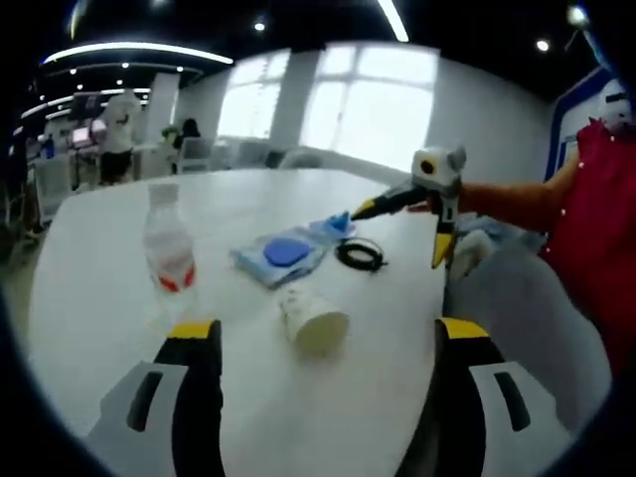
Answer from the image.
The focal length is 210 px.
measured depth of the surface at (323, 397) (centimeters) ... 17.1
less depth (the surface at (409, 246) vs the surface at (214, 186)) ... surface at (409, 246)
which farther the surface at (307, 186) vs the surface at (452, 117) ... surface at (452, 117)
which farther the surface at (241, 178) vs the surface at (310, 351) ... surface at (241, 178)
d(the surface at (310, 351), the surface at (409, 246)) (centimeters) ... 48.7
